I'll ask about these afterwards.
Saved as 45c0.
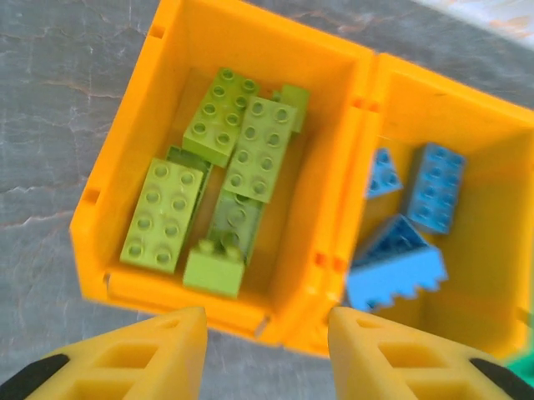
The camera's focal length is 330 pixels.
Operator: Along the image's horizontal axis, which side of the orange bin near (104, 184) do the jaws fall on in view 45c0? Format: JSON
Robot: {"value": "right"}
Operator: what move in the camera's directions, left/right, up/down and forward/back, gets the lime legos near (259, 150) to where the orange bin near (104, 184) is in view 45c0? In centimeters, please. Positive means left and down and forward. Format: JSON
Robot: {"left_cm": 7.1, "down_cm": 2.5, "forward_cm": -6.0}
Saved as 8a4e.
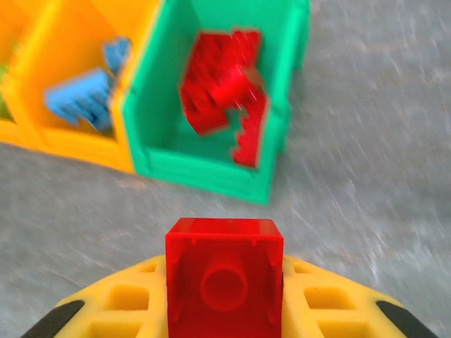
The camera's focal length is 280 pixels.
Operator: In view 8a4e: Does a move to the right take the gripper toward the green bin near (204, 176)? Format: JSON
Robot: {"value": false}
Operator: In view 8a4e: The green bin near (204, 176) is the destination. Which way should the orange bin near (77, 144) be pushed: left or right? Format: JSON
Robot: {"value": "right"}
